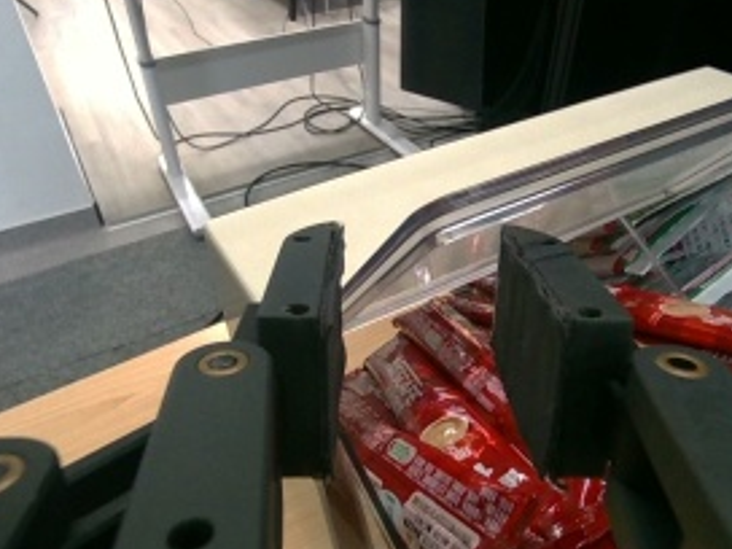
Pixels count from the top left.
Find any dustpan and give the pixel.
no dustpan in this image
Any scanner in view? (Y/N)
N
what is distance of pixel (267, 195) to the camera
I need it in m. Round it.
about 1.9 m
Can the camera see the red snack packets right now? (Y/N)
Y
